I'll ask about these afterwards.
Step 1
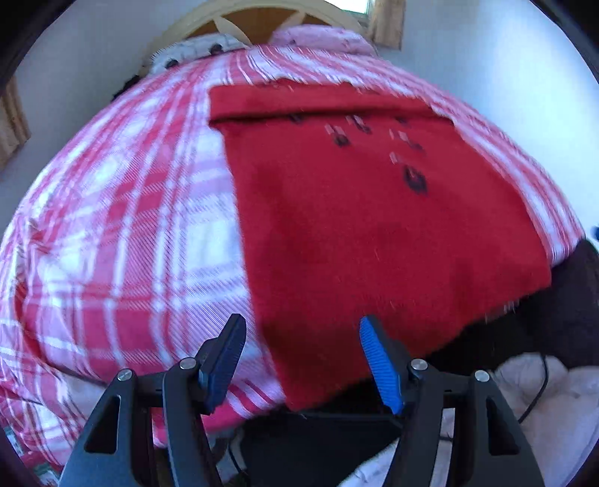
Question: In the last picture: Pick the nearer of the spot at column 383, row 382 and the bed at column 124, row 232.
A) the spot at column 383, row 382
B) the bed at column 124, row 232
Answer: A

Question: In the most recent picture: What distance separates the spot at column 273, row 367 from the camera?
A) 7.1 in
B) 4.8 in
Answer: B

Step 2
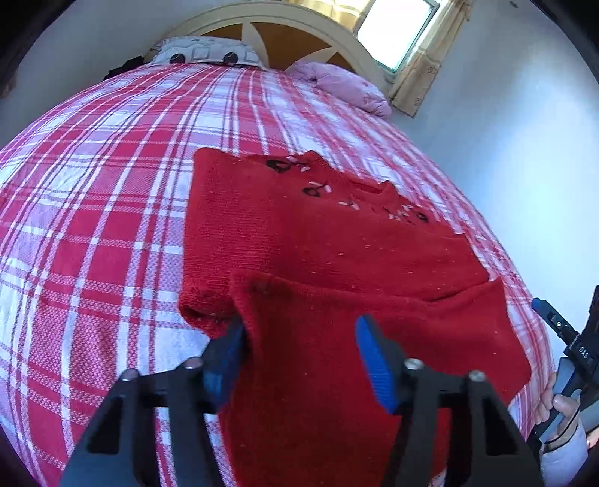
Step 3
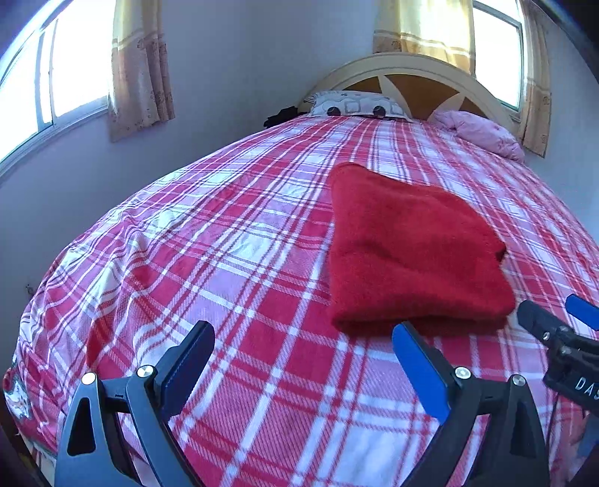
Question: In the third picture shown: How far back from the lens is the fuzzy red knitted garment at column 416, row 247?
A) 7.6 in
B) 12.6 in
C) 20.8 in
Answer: A

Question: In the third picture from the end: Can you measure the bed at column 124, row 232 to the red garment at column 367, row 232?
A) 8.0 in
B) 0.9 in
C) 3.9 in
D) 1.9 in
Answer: A

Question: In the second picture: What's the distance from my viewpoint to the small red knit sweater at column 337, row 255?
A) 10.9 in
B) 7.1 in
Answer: B

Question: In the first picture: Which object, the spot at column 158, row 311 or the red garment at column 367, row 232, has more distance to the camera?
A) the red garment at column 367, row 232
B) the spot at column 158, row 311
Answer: A

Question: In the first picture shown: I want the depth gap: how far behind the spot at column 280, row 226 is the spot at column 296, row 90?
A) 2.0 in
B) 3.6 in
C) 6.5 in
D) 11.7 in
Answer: C

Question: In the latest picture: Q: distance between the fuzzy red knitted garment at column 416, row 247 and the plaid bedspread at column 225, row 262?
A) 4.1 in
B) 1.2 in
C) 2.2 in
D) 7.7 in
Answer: D

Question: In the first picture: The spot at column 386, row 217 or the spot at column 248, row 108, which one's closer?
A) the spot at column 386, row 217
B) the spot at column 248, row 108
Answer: A

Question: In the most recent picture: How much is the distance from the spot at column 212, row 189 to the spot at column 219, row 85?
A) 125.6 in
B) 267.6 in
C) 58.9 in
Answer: C

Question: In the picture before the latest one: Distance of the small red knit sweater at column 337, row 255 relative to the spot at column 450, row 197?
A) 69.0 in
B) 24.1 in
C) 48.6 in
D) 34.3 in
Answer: B

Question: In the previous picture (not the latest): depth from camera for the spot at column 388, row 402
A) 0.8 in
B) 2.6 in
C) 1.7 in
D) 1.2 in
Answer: B

